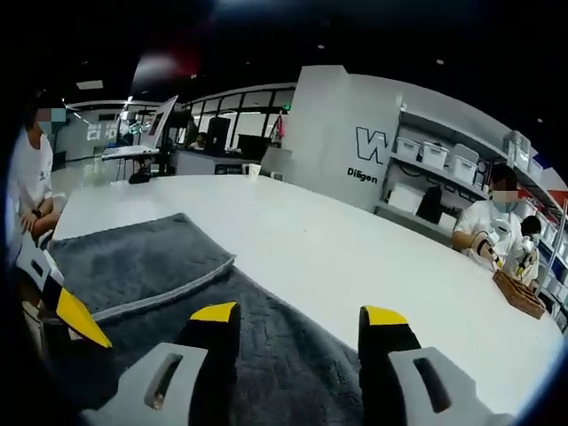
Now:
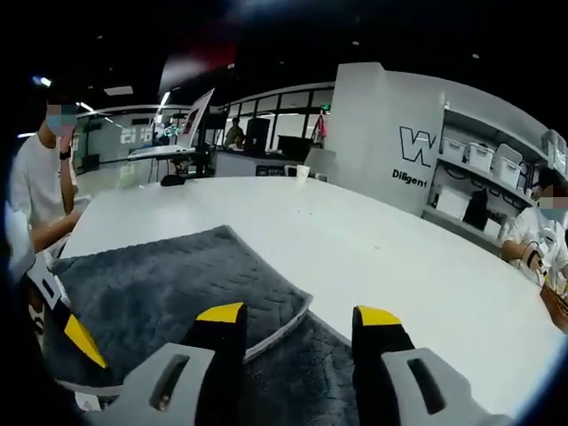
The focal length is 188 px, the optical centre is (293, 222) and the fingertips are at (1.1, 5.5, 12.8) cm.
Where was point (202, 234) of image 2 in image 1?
[164, 219]
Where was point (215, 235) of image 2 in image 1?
[173, 220]
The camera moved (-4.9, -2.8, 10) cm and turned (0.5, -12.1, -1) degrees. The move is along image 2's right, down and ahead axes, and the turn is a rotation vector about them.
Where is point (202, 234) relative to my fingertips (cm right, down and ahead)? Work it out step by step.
Match in image 1: (164, 219)
Lens distortion: too large to triangulate
Estimated depth ~ 29.8 cm
Right of the camera ~ -15.7 cm
Down from the camera ~ 2.1 cm
From the fingertips = (right, down, depth) - fingertips = (-15.7, 2.1, 29.8) - (1.1, 5.5, 12.8) = (-16.8, -3.4, 17.0) cm
If I closed now, would that point be between the fingertips? no
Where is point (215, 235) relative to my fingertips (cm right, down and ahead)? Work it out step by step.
Match in image 1: (173, 220)
Lens distortion: too large to triangulate
Estimated depth ~ 29.7 cm
Right of the camera ~ -13.2 cm
Down from the camera ~ 2.2 cm
From the fingertips = (right, down, depth) - fingertips = (-13.2, 2.2, 29.7) - (1.1, 5.5, 12.8) = (-14.3, -3.3, 16.9) cm
If I closed now, would that point be between the fingertips? no
